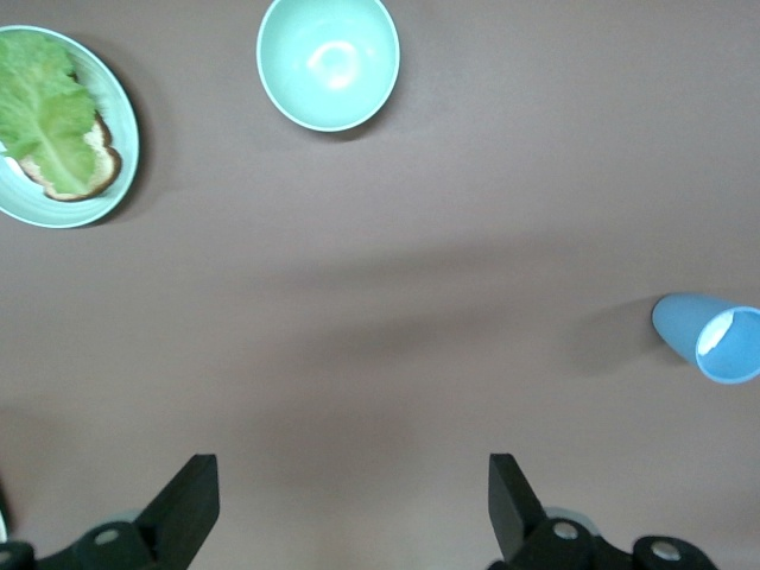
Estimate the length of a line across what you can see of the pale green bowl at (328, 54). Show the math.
Physical span ≈ 13.5 cm
Edges: (258, 65), (398, 65)
Span in pixels = 398 − 258 = 140 px
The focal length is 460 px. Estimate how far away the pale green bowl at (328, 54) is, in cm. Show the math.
Depth = focal length × physical span / span in pixels = 460 × 13.5 / 140 = 44.4 cm
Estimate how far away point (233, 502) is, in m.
0.619
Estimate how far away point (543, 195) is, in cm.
51.1
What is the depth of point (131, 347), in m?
0.564
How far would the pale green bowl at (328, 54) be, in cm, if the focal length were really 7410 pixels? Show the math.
Depth = focal length × physical span / span in pixels = 7410 × 13.5 / 140 = 714.5 cm
